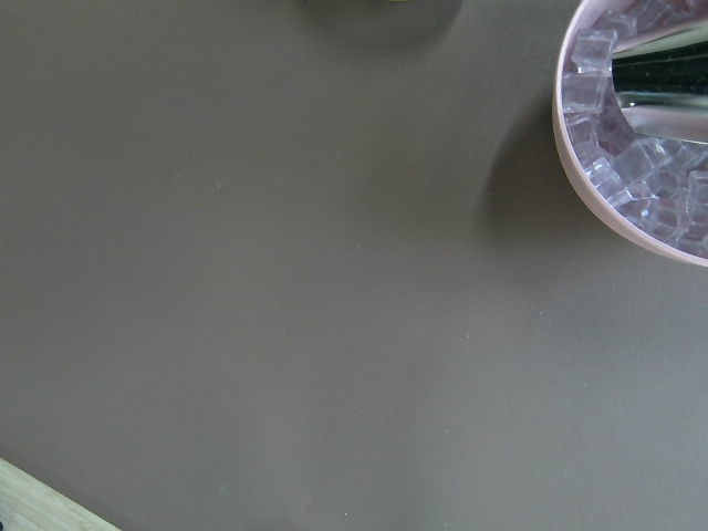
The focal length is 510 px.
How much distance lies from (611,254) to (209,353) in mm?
308

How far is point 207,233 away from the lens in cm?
40.8

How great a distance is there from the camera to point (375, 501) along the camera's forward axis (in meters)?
0.372

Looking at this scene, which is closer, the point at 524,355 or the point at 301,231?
the point at 524,355

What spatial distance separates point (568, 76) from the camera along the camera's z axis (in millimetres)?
315

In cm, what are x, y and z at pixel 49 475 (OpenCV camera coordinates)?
(-24.5, 16.9, 40.8)

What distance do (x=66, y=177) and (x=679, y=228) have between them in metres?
0.458

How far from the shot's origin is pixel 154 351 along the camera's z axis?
1.328ft

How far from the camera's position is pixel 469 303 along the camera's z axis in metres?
0.376

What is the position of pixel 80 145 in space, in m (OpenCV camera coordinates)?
(-0.231, -0.100, 0.430)

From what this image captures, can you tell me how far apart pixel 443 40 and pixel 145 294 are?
0.309m

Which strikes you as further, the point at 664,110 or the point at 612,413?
the point at 612,413

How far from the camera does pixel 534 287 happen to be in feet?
1.216

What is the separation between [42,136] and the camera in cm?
43.5

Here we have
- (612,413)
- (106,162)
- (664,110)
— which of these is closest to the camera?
(664,110)

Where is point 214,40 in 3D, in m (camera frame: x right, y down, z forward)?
(-0.117, -0.185, 0.422)

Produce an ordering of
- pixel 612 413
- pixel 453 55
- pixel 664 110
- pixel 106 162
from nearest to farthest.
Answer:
pixel 664 110 < pixel 612 413 < pixel 453 55 < pixel 106 162

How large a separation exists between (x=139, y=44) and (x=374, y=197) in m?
0.241

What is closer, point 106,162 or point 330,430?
point 330,430

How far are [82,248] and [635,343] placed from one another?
1.415 ft

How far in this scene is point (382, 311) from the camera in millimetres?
383

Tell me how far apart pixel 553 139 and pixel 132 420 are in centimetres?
38.8

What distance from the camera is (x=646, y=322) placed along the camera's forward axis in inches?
14.11
